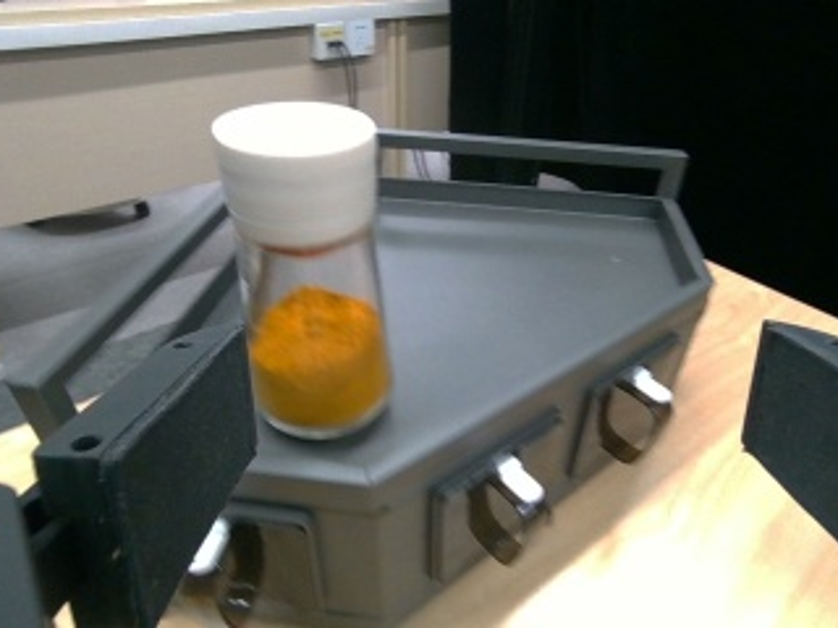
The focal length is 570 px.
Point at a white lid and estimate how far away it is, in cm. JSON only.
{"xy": [291, 147], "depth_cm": 17.8}
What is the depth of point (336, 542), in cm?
24.3
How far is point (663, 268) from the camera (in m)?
0.388
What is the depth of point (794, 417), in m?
0.086
